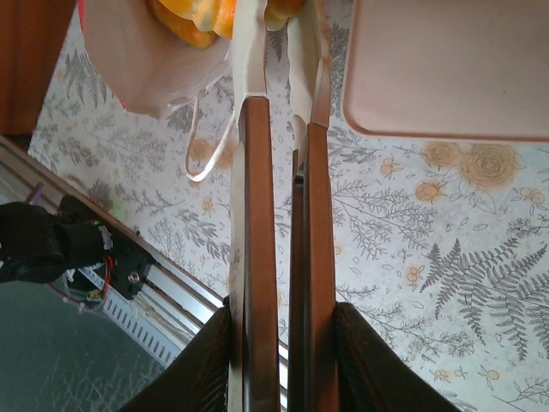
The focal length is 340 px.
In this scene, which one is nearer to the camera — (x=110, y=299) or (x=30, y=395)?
(x=110, y=299)

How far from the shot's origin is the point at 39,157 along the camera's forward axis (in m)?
0.566

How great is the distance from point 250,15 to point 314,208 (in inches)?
2.52

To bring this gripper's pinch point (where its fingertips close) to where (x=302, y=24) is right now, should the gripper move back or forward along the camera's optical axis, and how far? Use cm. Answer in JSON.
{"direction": "forward", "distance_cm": 2.0}

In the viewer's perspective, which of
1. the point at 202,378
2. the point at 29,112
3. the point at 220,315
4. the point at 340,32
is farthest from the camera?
the point at 29,112

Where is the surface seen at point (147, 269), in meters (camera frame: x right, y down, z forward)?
(-0.173, 0.081, 0.452)

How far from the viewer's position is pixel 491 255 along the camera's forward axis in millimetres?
296

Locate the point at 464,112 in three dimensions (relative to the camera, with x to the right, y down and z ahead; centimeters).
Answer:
(17.4, -8.8, 30.5)

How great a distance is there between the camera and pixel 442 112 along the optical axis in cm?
31.2

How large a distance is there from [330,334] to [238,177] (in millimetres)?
48

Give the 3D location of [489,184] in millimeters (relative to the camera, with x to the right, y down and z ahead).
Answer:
(192, -22, 298)

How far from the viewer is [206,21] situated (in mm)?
153

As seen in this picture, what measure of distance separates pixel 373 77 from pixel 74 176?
1.537ft

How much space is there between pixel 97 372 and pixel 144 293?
0.504ft

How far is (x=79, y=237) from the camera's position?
433 millimetres

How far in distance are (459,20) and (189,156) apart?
328mm

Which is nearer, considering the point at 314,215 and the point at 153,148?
the point at 314,215

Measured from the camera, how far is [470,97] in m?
0.303

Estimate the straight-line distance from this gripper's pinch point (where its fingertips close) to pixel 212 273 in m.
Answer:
0.335

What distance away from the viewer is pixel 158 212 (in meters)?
0.455

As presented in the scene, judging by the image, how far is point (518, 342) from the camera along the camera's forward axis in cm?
28.7

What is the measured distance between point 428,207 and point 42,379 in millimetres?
633

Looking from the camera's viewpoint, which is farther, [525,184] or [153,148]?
[153,148]

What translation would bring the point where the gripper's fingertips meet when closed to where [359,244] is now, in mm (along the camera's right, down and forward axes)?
(84, 4, 248)

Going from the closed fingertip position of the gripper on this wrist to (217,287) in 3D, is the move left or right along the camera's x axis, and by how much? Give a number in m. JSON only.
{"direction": "left", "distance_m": 0.074}

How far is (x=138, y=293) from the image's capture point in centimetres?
45.7

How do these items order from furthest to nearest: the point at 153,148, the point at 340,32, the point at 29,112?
the point at 29,112
the point at 153,148
the point at 340,32
